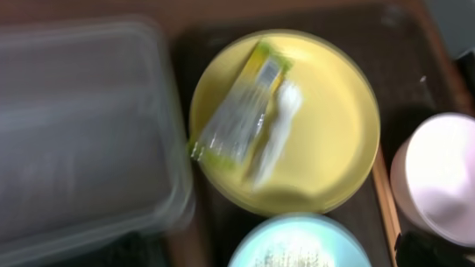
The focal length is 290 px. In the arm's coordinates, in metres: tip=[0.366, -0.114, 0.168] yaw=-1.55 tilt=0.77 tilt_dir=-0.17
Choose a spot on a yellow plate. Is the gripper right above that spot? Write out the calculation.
Yellow plate: pixel (324, 164)
Spot straight below the gripper: (236, 237)
Error right in the picture ~ 0.085 m
Error up in the picture ~ 0.071 m
Picture right, in the arm's axes = (cos(yaw), sin(yaw)) = (cos(-1.55), sin(-1.55)) = (0.021, -1.000)
Picture up, in the arm's axes = (-sin(yaw), cos(yaw)) = (1.000, 0.021)
Move = error right * picture right + error up * picture up = 0.085 * (0.021, -1.000) + 0.071 * (1.000, 0.021) = (0.073, -0.084) m
New position = tip + move = (0.366, -0.114) + (0.073, -0.084) = (0.439, -0.198) m
Distance to move = sqrt(0.073**2 + (-0.084)**2) = 0.111 m
Lined up (within 0.02 m)? 0.111 >= 0.02, so no
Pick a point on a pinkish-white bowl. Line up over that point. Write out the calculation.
Pinkish-white bowl: pixel (455, 179)
Spot straight below the gripper: (236, 237)
Error right in the picture ~ 0.230 m
Error up in the picture ~ 0.059 m
Picture right, in the arm's axes = (cos(yaw), sin(yaw)) = (cos(-1.55), sin(-1.55)) = (0.021, -1.000)
Picture up, in the arm's axes = (-sin(yaw), cos(yaw)) = (1.000, 0.021)
Move = error right * picture right + error up * picture up = 0.230 * (0.021, -1.000) + 0.059 * (1.000, 0.021) = (0.064, -0.229) m
New position = tip + move = (0.366, -0.114) + (0.064, -0.229) = (0.430, -0.343) m
Distance to move = sqrt(0.064**2 + (-0.229)**2) = 0.238 m
Lined up already (within 0.02 m)? 0.238 >= 0.02, so no
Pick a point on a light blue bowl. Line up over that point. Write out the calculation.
Light blue bowl: pixel (315, 225)
Spot straight below the gripper: (236, 237)
Error right in the picture ~ 0.062 m
Error up in the picture ~ 0.011 m
Picture right, in the arm's axes = (cos(yaw), sin(yaw)) = (cos(-1.55), sin(-1.55)) = (0.021, -1.000)
Picture up, in the arm's axes = (-sin(yaw), cos(yaw)) = (1.000, 0.021)
Move = error right * picture right + error up * picture up = 0.062 * (0.021, -1.000) + 0.011 * (1.000, 0.021) = (0.012, -0.062) m
New position = tip + move = (0.366, -0.114) + (0.012, -0.062) = (0.378, -0.176) m
Distance to move = sqrt(0.012**2 + (-0.062)**2) = 0.063 m
Lined up already (within 0.02 m)? 0.063 >= 0.02, so no
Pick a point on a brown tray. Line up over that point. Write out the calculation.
Brown tray: pixel (372, 31)
Spot straight below the gripper: (236, 237)
Error right in the picture ~ 0.155 m
Error up in the picture ~ 0.240 m
Picture right, in the arm's axes = (cos(yaw), sin(yaw)) = (cos(-1.55), sin(-1.55)) = (0.021, -1.000)
Picture up, in the arm's axes = (-sin(yaw), cos(yaw)) = (1.000, 0.021)
Move = error right * picture right + error up * picture up = 0.155 * (0.021, -1.000) + 0.240 * (1.000, 0.021) = (0.243, -0.150) m
New position = tip + move = (0.366, -0.114) + (0.243, -0.150) = (0.609, -0.264) m
Distance to move = sqrt(0.243**2 + (-0.150)**2) = 0.286 m
Lined up already (within 0.02 m)? 0.286 >= 0.02, so no
